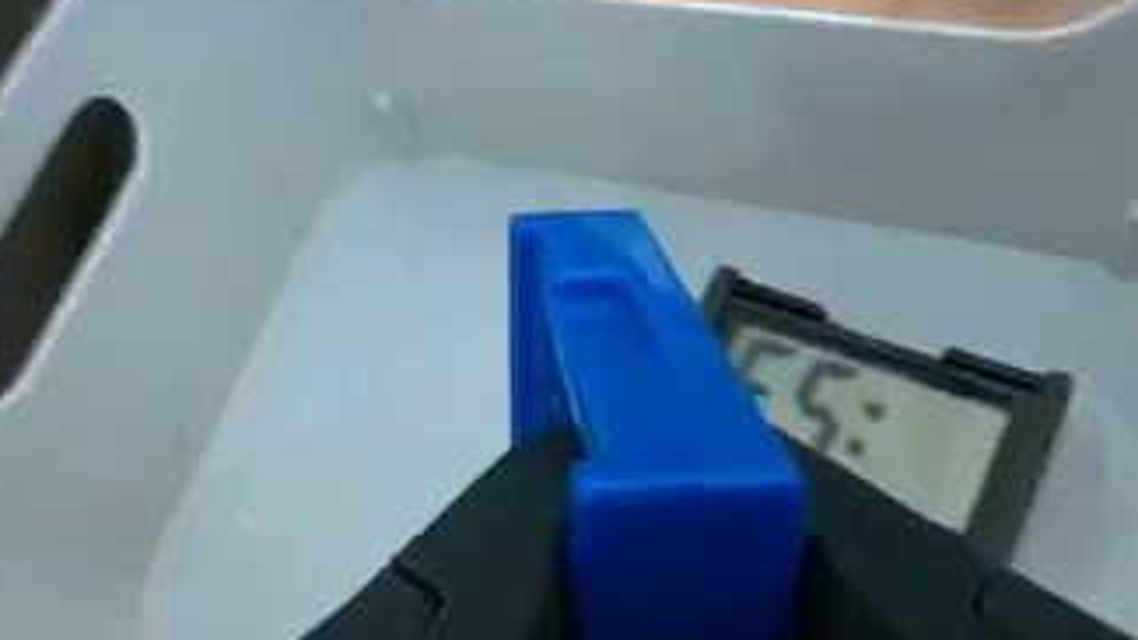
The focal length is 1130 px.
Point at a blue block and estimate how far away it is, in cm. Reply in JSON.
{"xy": [688, 501], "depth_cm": 7.7}
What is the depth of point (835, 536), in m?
0.078
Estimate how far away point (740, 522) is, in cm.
7.8
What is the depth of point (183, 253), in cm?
21.2
